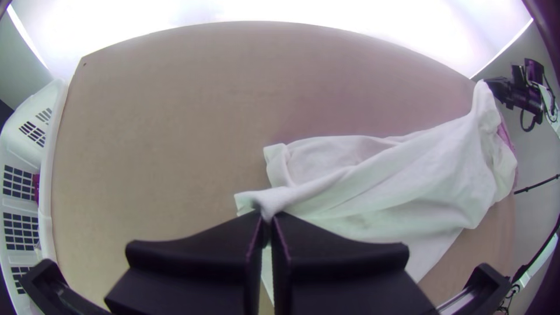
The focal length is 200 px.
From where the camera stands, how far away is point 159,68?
0.681 ft

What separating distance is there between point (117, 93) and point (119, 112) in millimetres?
33

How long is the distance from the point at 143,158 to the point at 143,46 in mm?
175

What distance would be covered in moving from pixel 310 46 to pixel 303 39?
0.055 feet

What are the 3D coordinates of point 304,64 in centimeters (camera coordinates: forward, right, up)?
(23.1, 4.9, 12.3)

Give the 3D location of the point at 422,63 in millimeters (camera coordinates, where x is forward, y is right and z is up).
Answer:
(287, 328, 205)

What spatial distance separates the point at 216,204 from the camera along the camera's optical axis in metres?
0.175

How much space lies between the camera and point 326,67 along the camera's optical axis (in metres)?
0.234

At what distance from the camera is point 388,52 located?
0.890 ft

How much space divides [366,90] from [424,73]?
199 mm

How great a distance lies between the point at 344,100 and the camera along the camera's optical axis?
0.731 feet

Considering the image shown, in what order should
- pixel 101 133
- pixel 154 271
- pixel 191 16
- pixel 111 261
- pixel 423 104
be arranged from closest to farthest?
pixel 154 271, pixel 111 261, pixel 101 133, pixel 423 104, pixel 191 16

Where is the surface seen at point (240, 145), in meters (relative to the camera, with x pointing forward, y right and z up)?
(0.192, -0.024, 0.015)

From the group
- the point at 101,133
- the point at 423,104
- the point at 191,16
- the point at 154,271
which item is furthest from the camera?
the point at 191,16

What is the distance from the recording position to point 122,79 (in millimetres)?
199

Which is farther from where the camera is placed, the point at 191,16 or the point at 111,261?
the point at 191,16

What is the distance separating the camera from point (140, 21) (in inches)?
13.49

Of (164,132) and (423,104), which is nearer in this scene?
(164,132)

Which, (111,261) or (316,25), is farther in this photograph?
(316,25)

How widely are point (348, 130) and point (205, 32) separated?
0.758 ft

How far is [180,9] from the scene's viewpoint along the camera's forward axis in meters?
0.356

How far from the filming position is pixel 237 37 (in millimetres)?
233

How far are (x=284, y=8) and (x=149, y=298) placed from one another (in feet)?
1.809
